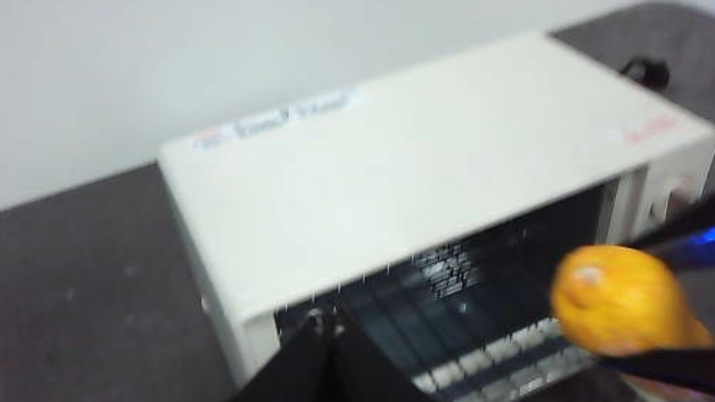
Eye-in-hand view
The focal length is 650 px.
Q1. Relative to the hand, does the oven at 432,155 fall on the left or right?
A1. right

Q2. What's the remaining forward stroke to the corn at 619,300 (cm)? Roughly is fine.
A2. 10 cm

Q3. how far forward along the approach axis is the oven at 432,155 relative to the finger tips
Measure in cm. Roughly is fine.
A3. 34 cm

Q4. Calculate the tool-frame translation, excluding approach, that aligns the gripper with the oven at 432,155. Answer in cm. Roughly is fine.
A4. right: 7 cm and down: 6 cm

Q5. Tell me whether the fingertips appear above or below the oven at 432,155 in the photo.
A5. below

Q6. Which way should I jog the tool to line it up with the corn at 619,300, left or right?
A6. right

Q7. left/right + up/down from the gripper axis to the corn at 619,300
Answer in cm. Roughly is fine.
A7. right: 10 cm and down: 5 cm

